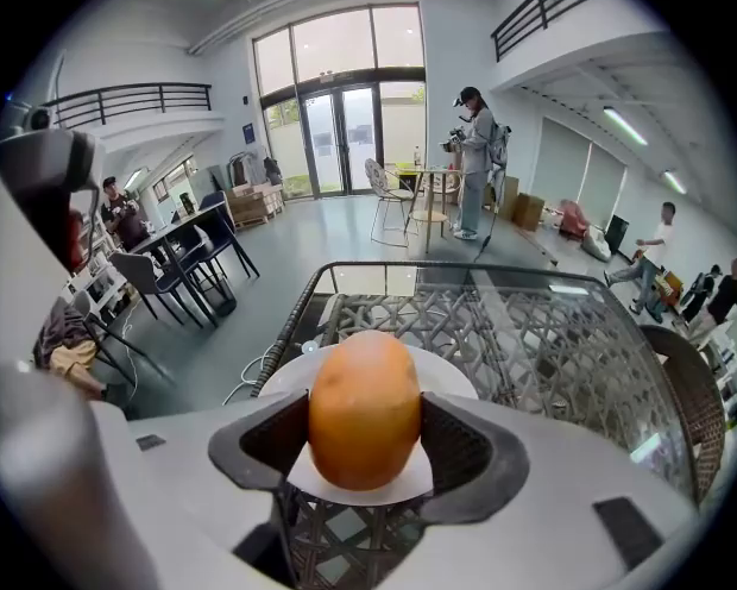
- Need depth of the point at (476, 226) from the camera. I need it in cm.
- 182.1 centimetres
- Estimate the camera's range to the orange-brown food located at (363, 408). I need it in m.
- 0.072 metres
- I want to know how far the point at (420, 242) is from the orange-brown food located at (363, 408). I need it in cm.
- 200.3 centimetres
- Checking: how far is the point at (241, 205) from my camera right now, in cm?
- 275.1 centimetres
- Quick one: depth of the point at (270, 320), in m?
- 1.127 metres
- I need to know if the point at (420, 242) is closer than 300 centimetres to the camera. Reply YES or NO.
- YES
